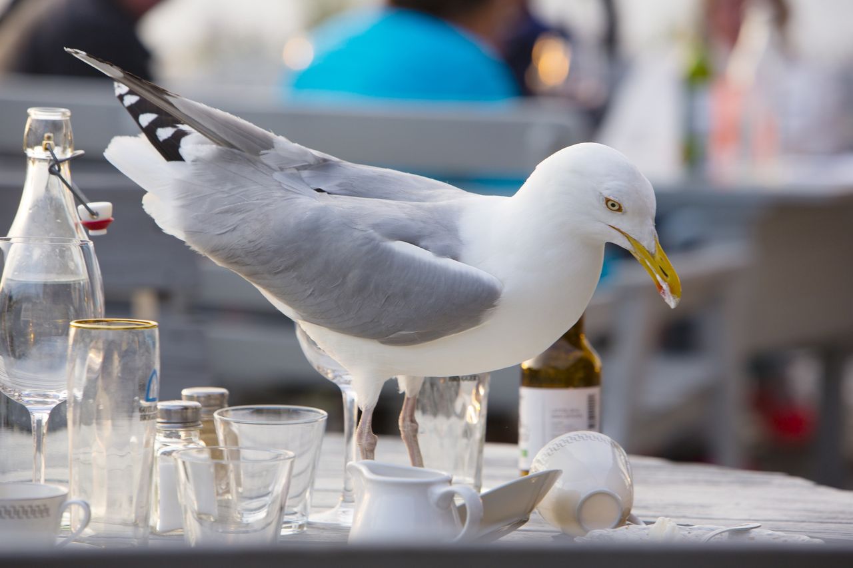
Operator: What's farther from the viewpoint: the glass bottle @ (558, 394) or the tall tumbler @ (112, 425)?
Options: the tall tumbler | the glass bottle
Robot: the glass bottle
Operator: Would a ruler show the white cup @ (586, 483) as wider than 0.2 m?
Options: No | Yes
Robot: No
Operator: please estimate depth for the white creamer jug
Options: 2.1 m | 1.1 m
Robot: 1.1 m
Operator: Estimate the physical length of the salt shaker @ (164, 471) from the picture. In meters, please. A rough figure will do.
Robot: 0.1 m
